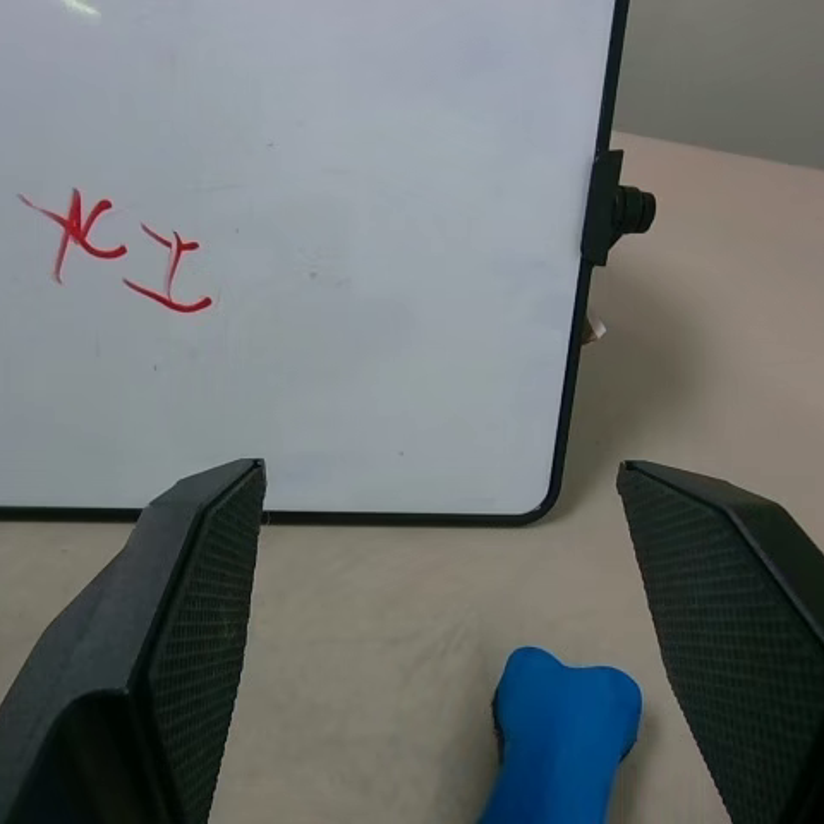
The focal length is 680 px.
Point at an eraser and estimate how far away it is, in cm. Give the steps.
Position in the image: (563, 735)
Edges: (497, 734), (630, 751)
Span in the image = √((630 - 497)² + (751 - 734)²) = 134 px
Physical span ≈ 3.2 cm
Depth = focal length · physical span / span in the image = 680 · 3.2 / 134 = 16.2 cm
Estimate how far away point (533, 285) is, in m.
0.220
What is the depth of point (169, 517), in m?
0.077
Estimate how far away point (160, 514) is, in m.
0.079
